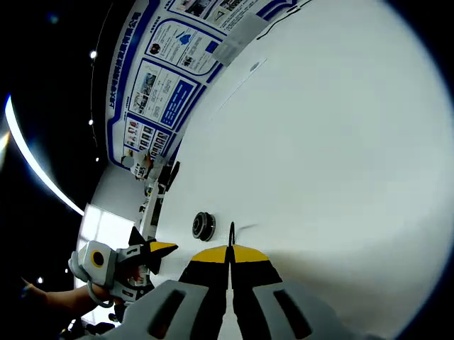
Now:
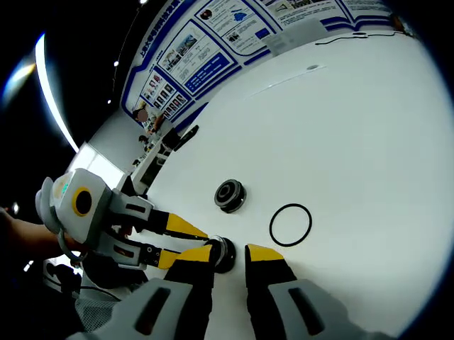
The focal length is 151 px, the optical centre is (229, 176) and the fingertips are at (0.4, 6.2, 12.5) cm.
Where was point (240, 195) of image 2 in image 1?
[209, 223]
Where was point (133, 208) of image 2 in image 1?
[131, 251]
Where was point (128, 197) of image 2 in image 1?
[128, 248]
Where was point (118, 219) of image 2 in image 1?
[126, 266]
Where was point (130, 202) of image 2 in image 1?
[128, 250]
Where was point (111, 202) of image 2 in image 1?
[118, 258]
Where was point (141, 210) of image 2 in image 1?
[135, 250]
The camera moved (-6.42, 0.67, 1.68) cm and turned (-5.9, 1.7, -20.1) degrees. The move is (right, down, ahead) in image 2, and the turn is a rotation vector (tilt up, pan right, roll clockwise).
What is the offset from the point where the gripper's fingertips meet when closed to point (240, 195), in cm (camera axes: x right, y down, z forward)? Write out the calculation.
In image 1: (209, 223)
Lens distortion: small
With the camera's turn undone = (209, 223) rotated by (5.9, -1.7, 20.1) degrees = (193, 197)
Disparity in x = 193 − 240 = -47 px
Pixels from centre = 193 − 229 = -36 px
Depth = (focal length × move right − pixels from centre × move ahead) / disparity = (151 × (-6.42) − (-36) × 1.68) / (-47) = (-969.42 − (-60.48)) / (-47) = -908.94 / (-47) = 19.3 cm
Right of the camera = (x − centre x) × depth / focal length = (240 − 229) × 19.3 / 151 = 1.4 cm
Down from the camera = (y − centre y) × depth / focal length = (195 − 176) × 19.3 / 151 = 2.4 cm
From the fingertips = (right, down, depth) − fingertips = (1.4, 2.4, 19.3) − (0.4, 6.2, 12.5) = (1.0, -3.8, 6.8) cm
If I closed now, would that point be between the fingertips? no
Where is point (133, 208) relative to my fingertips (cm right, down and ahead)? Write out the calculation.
In image 1: (131, 251)
Lens distortion: too large to triangulate
Depth by eye ≈ 14.3 cm
Right of the camera ≈ -10.9 cm
Down from the camera ≈ 3.7 cm
From the fingertips = (right, down, depth) − fingertips = (-10.9, 3.7, 14.3) − (0.4, 6.2, 12.5) = (-11.3, -2.5, 1.8) cm
If I closed now, would that point be between the fingertips? no
